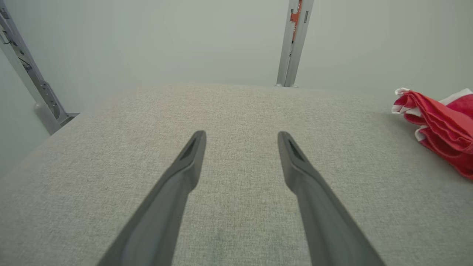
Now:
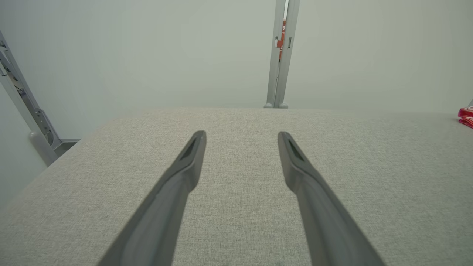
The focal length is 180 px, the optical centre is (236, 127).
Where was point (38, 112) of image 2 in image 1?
[43, 85]
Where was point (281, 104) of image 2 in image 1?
[292, 85]
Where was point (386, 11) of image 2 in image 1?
out of view
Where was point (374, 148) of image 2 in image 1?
[395, 132]
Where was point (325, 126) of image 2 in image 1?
[342, 106]
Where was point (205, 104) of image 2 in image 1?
[212, 81]
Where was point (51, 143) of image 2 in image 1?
[57, 116]
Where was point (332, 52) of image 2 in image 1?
[352, 30]
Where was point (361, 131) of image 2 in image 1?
[381, 113]
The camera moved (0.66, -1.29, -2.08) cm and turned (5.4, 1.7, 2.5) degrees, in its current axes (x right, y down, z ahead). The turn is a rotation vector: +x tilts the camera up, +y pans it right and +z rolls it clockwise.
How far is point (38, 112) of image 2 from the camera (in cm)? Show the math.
Match in image 1: (43, 85)
Lens distortion: too large to triangulate
Estimated depth ≈ 73.8 cm
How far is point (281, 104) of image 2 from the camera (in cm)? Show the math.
Match in image 1: (292, 85)
Lens distortion: small
Without the rotation = (292, 85) rotated by (-5.4, -1.7, -2.5) degrees = (284, 101)
Parallax in x = 284 - 281 = 3 px, too small to triangulate
Estimated depth ≈ 77.9 cm
